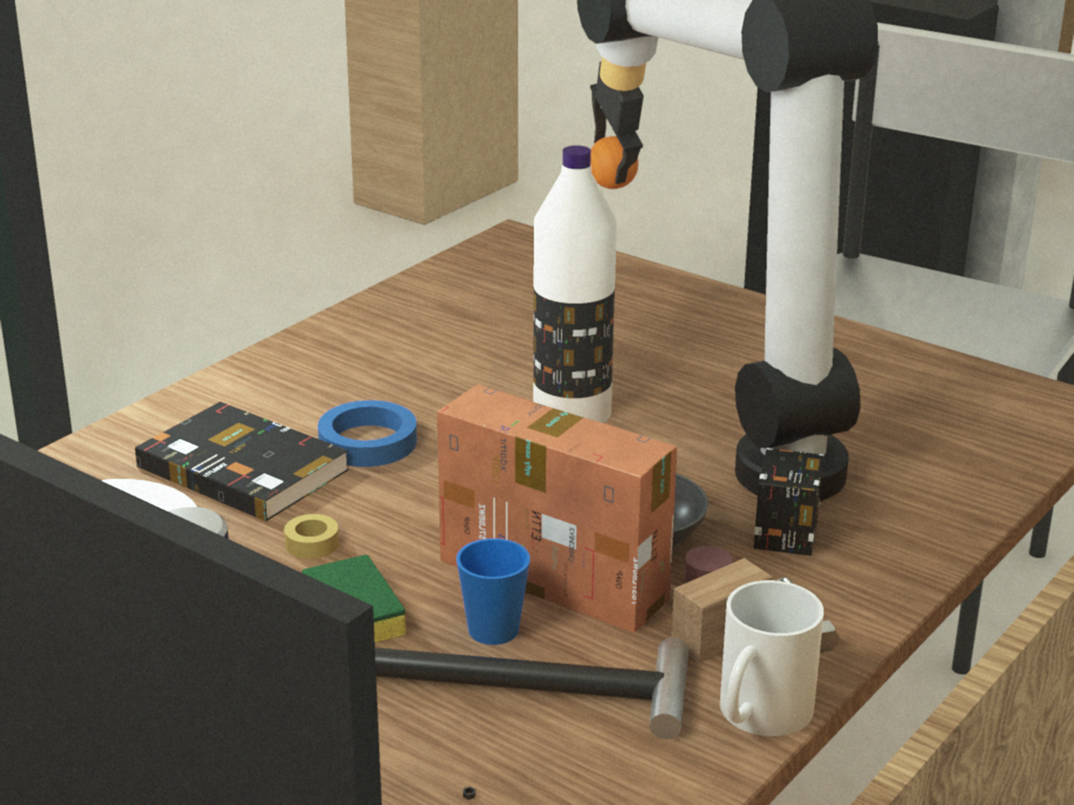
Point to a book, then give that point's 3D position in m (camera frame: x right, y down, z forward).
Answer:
(242, 460), at (-0.308, 0.060, 1.864)

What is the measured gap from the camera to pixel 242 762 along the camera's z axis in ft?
3.298

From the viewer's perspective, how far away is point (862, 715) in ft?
8.611

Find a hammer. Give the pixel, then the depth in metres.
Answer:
[557, 677], 1.544 metres

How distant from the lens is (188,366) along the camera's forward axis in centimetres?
360.6

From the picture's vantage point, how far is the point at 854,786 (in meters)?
2.484

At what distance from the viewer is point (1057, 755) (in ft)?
4.901

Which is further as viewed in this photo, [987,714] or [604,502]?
[604,502]

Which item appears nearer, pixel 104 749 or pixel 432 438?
pixel 104 749

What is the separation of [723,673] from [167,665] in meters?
0.631

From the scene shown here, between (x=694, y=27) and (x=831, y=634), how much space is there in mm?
630

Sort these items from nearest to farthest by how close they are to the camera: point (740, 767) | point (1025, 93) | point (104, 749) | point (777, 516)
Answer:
point (104, 749), point (740, 767), point (777, 516), point (1025, 93)

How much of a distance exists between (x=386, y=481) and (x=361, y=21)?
8.117ft

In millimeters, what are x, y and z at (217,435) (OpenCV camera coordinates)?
(-343, 35, 1911)

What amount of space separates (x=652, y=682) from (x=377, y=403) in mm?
573

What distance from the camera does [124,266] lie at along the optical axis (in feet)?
13.268

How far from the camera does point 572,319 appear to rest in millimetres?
1911

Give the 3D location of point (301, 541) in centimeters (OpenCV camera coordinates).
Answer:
(-22.9, 13.5, 173.6)

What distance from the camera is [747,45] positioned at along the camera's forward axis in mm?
1707
